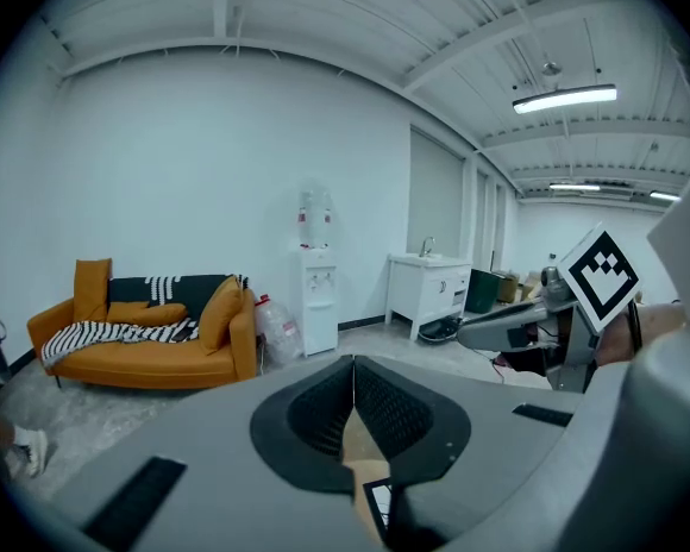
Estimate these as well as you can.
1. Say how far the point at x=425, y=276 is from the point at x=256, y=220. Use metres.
Looks like 1.590 metres.
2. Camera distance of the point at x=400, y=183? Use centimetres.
It's 190.7 centimetres away.
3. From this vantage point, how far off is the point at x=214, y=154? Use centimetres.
Depth: 107.7 centimetres.
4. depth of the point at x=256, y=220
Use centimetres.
135.3 centimetres.
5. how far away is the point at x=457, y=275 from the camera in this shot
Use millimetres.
Looks like 1896 millimetres.
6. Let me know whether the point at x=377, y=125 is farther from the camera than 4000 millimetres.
no
